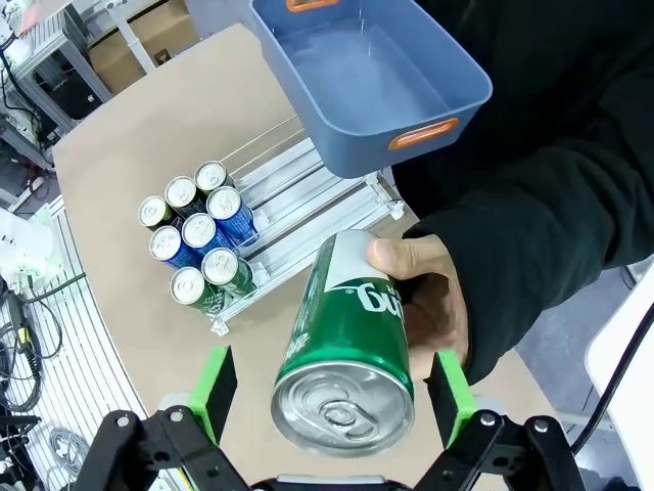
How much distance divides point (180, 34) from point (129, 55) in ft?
0.956

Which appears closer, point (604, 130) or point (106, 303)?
point (604, 130)

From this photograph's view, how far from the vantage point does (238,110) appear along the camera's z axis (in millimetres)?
719

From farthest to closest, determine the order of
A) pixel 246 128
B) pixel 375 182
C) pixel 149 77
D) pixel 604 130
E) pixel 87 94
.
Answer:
pixel 87 94 → pixel 149 77 → pixel 246 128 → pixel 375 182 → pixel 604 130

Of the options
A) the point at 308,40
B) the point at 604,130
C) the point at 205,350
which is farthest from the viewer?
the point at 205,350

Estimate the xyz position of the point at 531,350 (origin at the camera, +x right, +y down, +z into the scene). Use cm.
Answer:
(90.4, 41.7, 140.6)

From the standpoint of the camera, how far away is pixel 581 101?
33.5cm

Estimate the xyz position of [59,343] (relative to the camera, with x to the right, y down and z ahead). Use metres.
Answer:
(-0.671, 0.221, 0.738)

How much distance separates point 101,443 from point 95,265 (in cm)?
70.1

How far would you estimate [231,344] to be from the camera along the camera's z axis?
0.591 metres

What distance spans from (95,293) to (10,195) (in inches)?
67.76

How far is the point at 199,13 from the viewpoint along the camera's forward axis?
2.009 m

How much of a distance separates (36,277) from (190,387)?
597 mm

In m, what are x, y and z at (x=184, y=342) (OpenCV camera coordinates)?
(-0.246, 0.151, 0.596)

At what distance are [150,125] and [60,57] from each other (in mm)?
1743

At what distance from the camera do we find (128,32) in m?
1.335

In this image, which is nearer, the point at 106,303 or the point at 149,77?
the point at 106,303

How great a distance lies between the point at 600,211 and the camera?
0.912 ft

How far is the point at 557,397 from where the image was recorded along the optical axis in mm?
1339

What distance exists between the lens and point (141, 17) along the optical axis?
153.0 cm

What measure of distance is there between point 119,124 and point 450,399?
35.31 inches

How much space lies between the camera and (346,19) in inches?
18.45

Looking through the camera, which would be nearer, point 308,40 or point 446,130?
point 446,130
